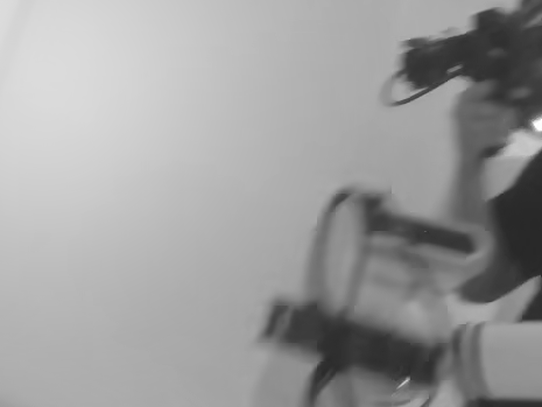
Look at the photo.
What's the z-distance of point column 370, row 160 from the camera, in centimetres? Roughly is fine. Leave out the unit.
129
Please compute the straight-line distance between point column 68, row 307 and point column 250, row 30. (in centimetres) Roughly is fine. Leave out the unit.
34
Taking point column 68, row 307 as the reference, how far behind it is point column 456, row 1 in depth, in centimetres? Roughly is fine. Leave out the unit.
62
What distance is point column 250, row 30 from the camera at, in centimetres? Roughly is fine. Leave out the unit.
72
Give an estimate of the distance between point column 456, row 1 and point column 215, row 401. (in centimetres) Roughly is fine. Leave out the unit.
94
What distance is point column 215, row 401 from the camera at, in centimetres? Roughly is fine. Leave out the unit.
75
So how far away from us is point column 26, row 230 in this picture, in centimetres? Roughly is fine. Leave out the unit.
73
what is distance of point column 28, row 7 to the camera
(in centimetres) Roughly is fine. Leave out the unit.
72
